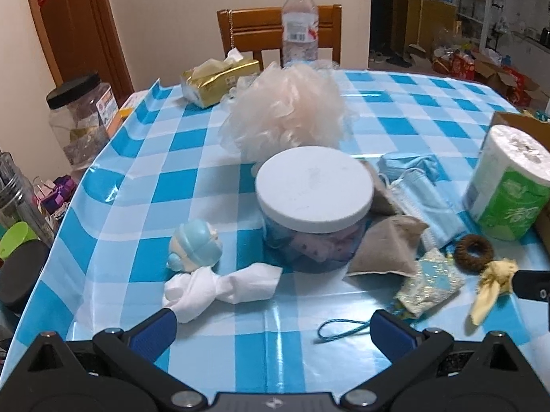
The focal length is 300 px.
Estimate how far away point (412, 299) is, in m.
0.214
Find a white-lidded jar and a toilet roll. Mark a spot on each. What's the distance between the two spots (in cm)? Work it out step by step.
White-lidded jar: pixel (313, 192), depth ≈ 22.8 cm
Toilet roll: pixel (516, 174), depth ≈ 20.9 cm
Gap in the image plane ≈ 20.5 cm
Depth gap = 22.8 - 20.9 = 1.9 cm
Total distance = √(gap in the image plane² + depth gap²) = √(20.5² + 1.9²) = 20.6 cm
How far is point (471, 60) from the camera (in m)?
2.074
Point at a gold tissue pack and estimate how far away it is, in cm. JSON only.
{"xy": [207, 83], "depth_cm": 45.6}
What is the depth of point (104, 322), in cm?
23.9
